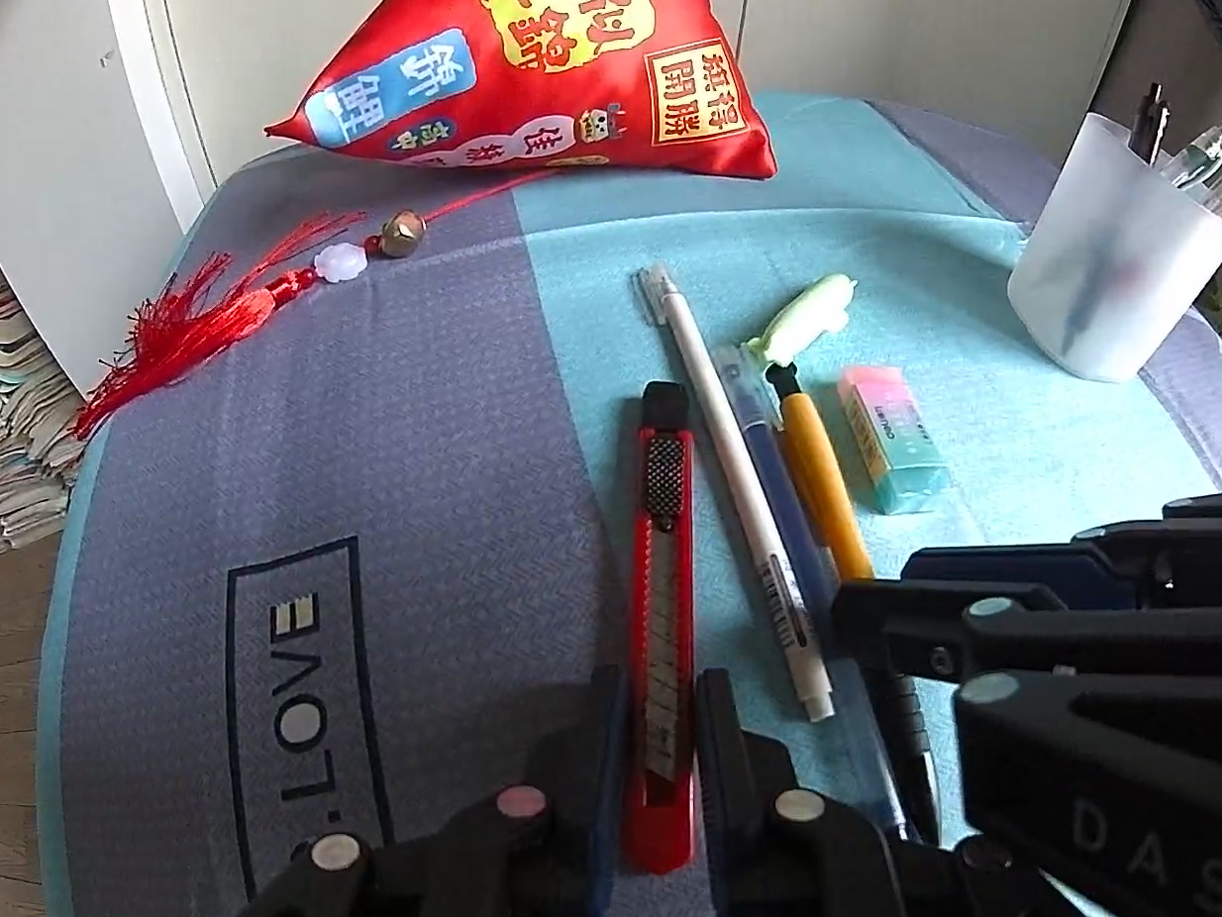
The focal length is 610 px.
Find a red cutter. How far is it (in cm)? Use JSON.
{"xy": [658, 805], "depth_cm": 11.0}
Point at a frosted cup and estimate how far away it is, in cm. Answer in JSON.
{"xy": [1120, 251], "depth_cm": 15.6}
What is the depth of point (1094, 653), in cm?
6.2
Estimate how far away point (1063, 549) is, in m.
0.100
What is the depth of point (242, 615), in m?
0.123
